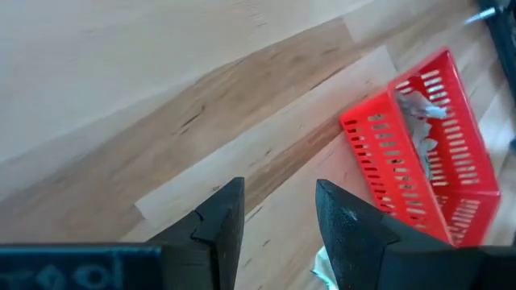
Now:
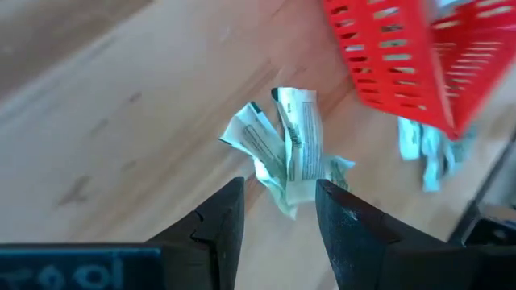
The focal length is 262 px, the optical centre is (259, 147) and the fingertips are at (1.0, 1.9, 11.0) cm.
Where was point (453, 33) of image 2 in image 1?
[445, 190]
